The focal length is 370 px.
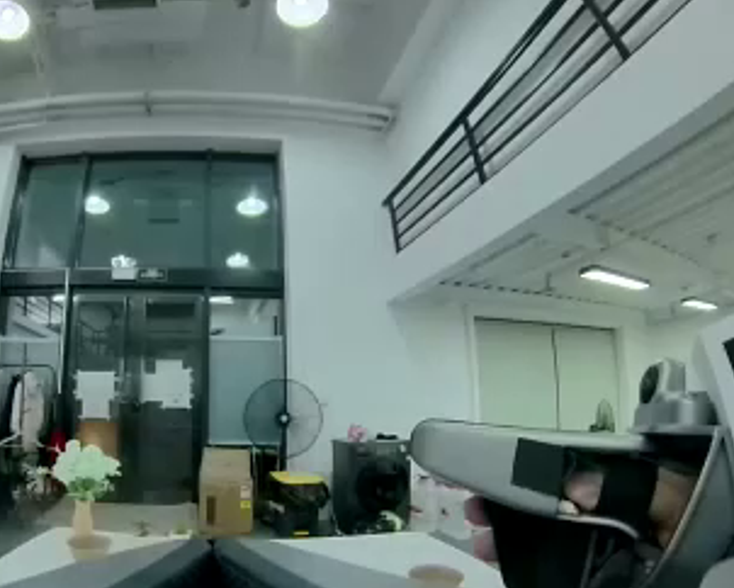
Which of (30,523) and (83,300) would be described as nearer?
(30,523)

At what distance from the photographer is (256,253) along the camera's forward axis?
4.85m

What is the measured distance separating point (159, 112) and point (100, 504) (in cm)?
519.6

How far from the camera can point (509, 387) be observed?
5657mm

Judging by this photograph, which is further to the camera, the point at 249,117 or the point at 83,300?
the point at 249,117

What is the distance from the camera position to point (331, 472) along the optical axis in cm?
407.3

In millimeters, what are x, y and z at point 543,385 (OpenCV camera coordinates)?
(2821, 1315, 6003)

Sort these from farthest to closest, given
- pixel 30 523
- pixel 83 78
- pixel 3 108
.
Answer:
pixel 83 78, pixel 3 108, pixel 30 523

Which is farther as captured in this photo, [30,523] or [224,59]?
[224,59]

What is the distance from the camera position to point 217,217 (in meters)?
4.79

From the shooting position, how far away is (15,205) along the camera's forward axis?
3581 millimetres

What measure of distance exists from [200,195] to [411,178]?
2788 mm

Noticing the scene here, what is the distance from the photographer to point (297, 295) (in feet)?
14.96

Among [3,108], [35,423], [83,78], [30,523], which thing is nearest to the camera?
[30,523]

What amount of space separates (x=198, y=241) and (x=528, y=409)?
211.50 inches

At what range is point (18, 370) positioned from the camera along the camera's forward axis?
107.90 inches

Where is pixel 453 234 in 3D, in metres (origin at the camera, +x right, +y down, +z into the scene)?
(0.850, -0.580, 3.901)

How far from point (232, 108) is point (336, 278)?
271.0cm

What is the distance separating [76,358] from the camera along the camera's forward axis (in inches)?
134.21

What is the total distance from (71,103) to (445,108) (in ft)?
15.09

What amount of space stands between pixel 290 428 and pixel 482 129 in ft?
12.19

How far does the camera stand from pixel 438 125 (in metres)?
4.51

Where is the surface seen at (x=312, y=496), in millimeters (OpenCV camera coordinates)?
(-386, 1818, 3062)
